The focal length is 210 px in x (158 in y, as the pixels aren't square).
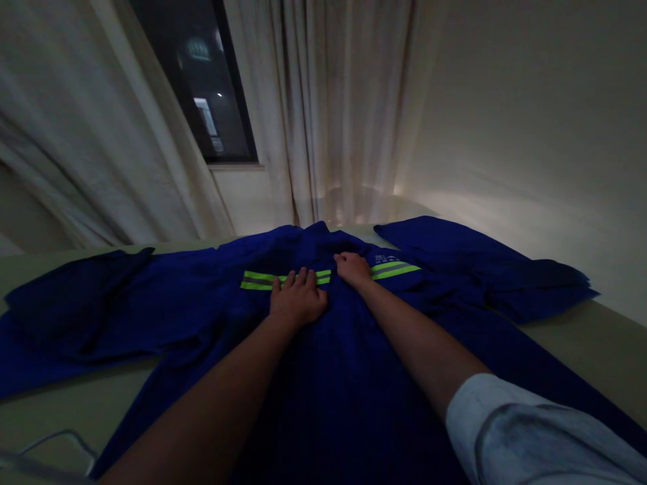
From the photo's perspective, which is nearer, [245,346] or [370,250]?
[245,346]

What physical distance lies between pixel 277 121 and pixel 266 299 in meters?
1.127

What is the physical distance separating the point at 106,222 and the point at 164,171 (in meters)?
0.499

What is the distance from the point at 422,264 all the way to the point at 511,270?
7.69 inches

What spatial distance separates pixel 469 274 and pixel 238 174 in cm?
141.6

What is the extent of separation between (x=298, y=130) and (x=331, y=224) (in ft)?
2.813

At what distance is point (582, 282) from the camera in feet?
1.400

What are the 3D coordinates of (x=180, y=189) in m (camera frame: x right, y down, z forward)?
(-0.714, -0.356, 1.161)

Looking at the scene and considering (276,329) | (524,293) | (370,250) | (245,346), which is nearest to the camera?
(245,346)

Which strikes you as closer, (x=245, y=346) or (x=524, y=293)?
(x=245, y=346)

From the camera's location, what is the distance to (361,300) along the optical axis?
0.423 meters

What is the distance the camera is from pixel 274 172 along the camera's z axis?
1.211 m

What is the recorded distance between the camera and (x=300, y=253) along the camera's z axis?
1.776 ft

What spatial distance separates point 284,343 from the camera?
32.5 centimetres

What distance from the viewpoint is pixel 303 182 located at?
128.6 centimetres

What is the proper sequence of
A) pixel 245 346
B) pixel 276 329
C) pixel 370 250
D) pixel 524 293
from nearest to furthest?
pixel 245 346
pixel 276 329
pixel 524 293
pixel 370 250

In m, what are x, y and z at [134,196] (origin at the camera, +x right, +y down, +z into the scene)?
(-0.950, -0.314, 1.199)

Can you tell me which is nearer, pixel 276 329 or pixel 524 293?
pixel 276 329

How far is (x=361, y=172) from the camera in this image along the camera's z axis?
4.422 ft

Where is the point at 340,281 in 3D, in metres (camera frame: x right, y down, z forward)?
(0.041, 0.117, 0.477)

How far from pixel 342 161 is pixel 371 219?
589 mm

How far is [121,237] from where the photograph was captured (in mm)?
1282

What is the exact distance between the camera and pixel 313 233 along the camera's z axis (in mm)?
588
